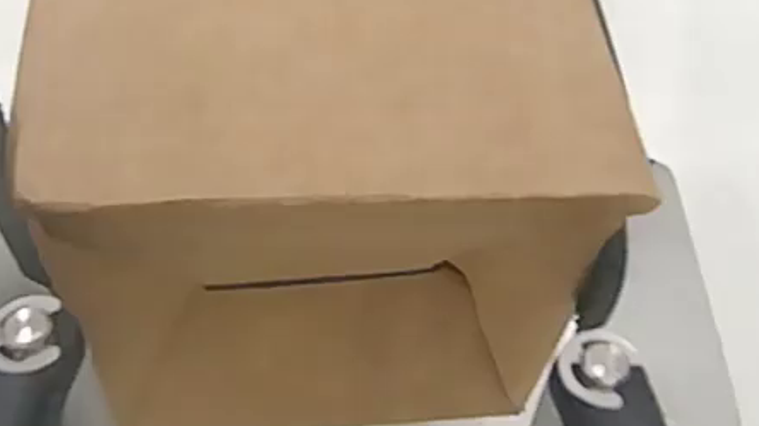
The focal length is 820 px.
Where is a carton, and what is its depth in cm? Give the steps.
Position in the image: (305, 35)
Endpoints: (22, 57), (601, 24)
Size in the image = sqrt((601 - 22)^2 + (57 - 24)^2) = 580 px
Physical size: about 7.8 cm
Depth = focal length * physical size / size in the image = 820 * 7.8 / 580 = 11.0 cm
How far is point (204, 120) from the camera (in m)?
0.100
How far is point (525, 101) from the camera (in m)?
0.104
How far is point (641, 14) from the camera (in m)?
0.276
